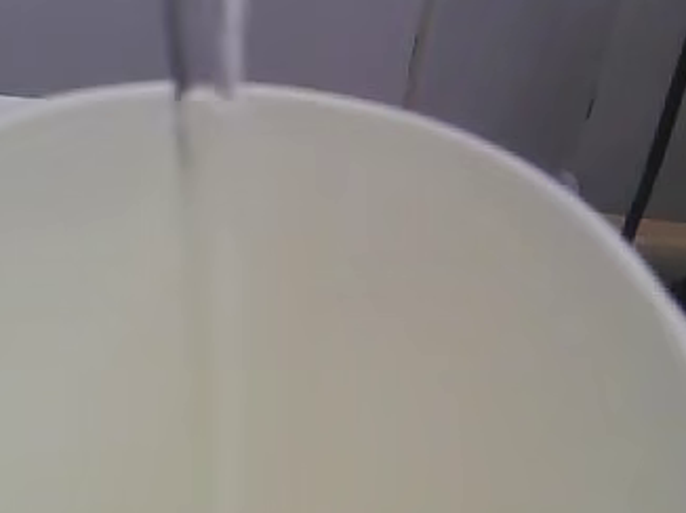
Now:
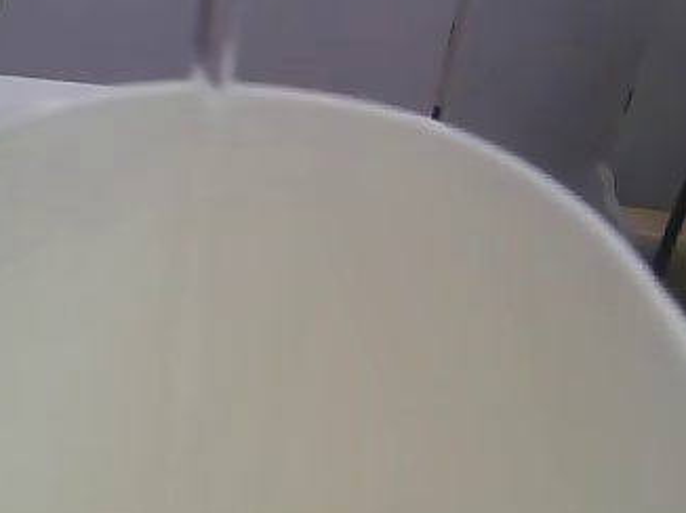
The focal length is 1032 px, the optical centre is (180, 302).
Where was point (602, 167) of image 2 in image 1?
[567, 172]
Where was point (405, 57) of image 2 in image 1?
[369, 68]
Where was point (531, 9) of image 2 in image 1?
[492, 19]
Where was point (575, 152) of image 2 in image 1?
[539, 158]
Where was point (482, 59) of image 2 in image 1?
[446, 69]
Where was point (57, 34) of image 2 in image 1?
[24, 50]
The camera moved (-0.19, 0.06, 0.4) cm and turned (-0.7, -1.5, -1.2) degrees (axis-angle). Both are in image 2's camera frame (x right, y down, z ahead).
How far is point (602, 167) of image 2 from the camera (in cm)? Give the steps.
Same point in image 1: (567, 172)
Lens distortion: small
With the camera's turn undone = (567, 172) rotated by (0.7, 1.5, 1.2) degrees = (602, 166)
Shift in y = 166 − 167 = -1 px, too small to triangulate
Estimated depth ≈ 186.1 cm
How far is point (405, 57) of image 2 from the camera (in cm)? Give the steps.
Same point in image 1: (369, 68)
Lens distortion: small
With the camera's turn undone = (369, 68) rotated by (0.7, 1.5, 1.2) degrees = (403, 58)
Shift in x = 403 − 405 = -2 px, too small to triangulate
Estimated depth ≈ 167.4 cm
